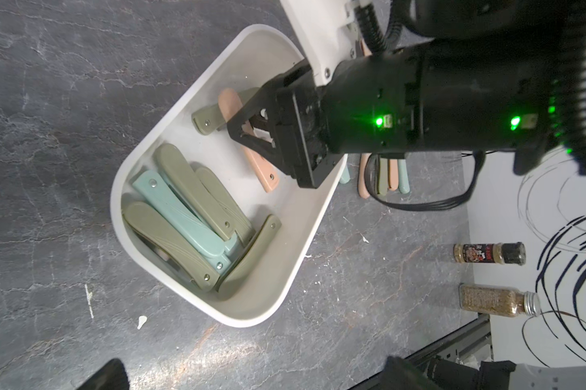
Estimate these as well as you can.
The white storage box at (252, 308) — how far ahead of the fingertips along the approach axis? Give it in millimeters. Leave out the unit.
114
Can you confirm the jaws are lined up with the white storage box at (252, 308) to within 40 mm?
no
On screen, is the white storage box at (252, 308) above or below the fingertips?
above
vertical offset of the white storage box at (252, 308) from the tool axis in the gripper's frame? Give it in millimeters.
down by 85
